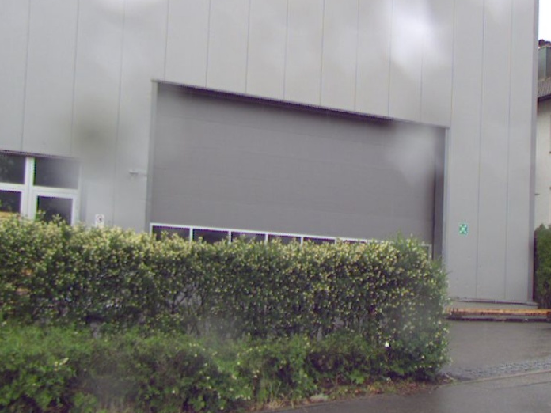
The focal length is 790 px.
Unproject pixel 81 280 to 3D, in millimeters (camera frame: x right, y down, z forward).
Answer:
(-1861, 690, 7574)

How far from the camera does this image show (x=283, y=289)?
8.30m

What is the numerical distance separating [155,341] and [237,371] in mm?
835

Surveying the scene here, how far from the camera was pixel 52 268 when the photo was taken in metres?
7.47

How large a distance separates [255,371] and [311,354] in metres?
0.99

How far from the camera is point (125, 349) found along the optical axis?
6958 mm

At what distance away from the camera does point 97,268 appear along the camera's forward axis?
7.61m

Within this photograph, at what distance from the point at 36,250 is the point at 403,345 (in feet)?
13.4

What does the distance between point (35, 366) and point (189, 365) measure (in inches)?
55.7

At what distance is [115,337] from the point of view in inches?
273

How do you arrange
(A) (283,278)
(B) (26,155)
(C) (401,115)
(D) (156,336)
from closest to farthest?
(D) (156,336)
(A) (283,278)
(B) (26,155)
(C) (401,115)

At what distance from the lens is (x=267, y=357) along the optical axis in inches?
308

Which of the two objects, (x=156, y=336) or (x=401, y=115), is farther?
(x=401, y=115)

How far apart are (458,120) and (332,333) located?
14.0 meters

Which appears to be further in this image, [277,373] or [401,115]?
[401,115]

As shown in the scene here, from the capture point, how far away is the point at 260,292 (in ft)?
27.0

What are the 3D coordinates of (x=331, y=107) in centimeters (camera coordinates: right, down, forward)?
(142, -239, 2003)

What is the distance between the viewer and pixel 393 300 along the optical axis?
884 centimetres

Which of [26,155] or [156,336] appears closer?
[156,336]

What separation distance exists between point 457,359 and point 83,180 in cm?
957

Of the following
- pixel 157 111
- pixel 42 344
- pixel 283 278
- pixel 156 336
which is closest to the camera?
pixel 42 344

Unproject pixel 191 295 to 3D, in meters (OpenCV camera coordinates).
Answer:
(-0.91, 0.94, 8.53)

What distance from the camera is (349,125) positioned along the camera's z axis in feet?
66.9
